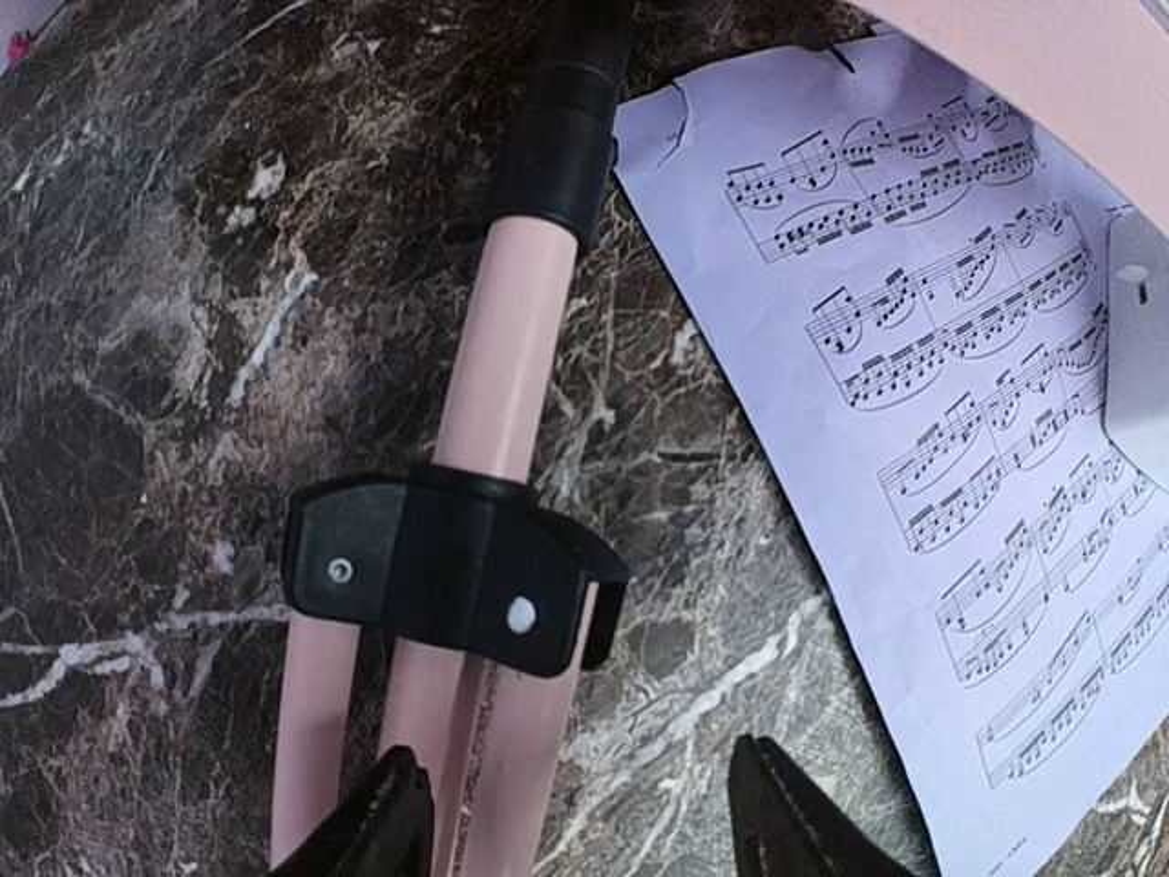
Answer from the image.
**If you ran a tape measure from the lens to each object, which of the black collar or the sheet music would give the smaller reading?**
the black collar

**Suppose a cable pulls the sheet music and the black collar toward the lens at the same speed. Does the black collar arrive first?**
yes

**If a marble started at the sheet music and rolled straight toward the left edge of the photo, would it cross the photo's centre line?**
yes

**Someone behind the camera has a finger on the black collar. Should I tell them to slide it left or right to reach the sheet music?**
right

